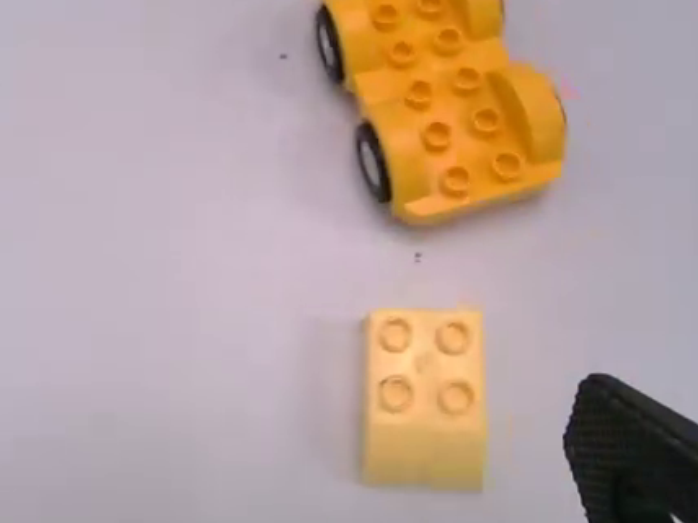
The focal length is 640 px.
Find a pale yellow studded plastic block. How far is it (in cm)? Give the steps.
Position in the image: (423, 396)
Endpoints: (424, 483), (428, 309)
Size in pixels = sqrt((428 - 424)**2 + (483 - 309)**2) = 174 px
Physical size ~ 4.7 cm
Distance from the camera = focal length * physical size / size in pixels = 640 * 4.7 / 174 = 17.3 cm
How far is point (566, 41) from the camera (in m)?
0.23
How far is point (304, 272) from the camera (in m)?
0.21
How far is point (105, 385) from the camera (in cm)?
20.0
